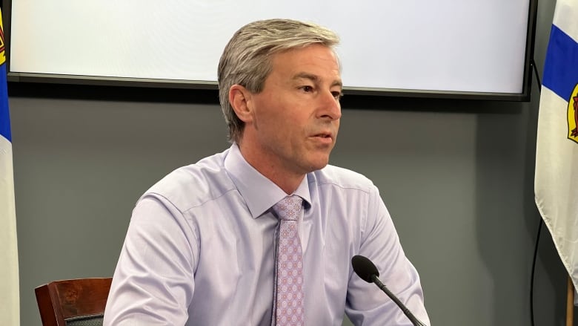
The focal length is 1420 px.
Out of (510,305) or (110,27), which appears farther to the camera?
(510,305)

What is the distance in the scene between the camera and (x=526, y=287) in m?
6.20

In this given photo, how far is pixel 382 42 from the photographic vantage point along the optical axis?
215 inches

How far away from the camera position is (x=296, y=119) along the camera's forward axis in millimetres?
3246

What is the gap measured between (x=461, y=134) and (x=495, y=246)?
0.53 metres

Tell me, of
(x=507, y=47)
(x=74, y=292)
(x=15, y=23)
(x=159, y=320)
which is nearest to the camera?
(x=159, y=320)

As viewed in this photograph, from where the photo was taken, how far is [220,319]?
3080 mm

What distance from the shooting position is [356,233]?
136 inches

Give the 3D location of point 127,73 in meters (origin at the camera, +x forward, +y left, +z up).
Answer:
(4.96, 0.56, 0.31)

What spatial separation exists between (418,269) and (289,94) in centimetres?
277

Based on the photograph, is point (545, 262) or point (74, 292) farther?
point (545, 262)

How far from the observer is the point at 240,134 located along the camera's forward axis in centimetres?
353

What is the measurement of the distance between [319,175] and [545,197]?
221 centimetres

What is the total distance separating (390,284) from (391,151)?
2486mm

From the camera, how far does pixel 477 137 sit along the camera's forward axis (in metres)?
5.99

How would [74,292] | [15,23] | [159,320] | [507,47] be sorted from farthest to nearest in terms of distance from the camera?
[507,47], [15,23], [74,292], [159,320]

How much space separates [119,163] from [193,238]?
7.13 feet

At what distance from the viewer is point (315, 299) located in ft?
10.7

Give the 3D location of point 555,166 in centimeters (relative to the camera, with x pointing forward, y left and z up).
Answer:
(547, -102, -1)

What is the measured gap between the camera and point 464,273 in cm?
603

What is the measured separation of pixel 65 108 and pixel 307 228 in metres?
1.91

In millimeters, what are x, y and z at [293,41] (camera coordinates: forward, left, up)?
(3273, -9, 278)
